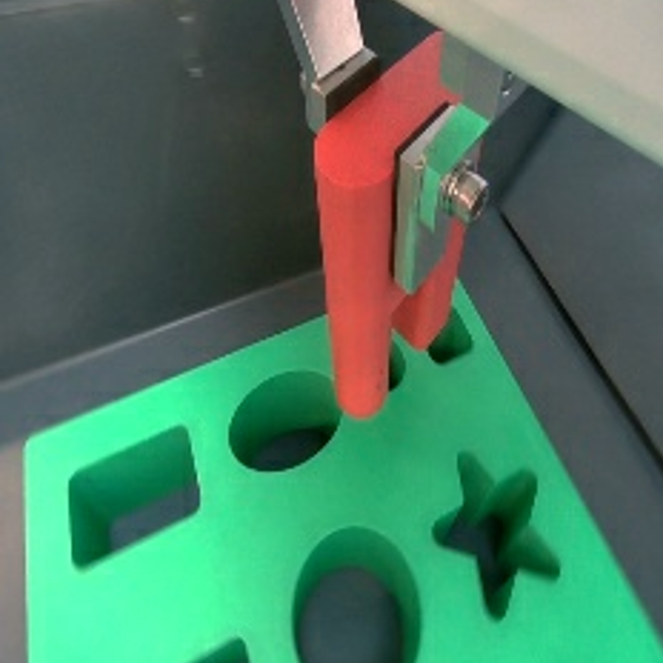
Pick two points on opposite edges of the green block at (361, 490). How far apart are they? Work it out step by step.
Real size ≈ 24.7 cm
Opposite edges: (27, 490), (572, 490)
Apparent size = 572 − 27 = 545 px
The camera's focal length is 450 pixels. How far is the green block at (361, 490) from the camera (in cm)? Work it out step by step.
Distance from the camera = focal length × real size ÷ apparent size = 450 × 24.7 ÷ 545 = 20.4 cm
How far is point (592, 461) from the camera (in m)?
0.274
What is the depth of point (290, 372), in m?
0.230
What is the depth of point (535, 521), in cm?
20.3
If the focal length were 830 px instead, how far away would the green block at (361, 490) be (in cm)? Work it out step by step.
Distance from the camera = focal length × real size ÷ apparent size = 830 × 24.7 ÷ 545 = 37.6 cm
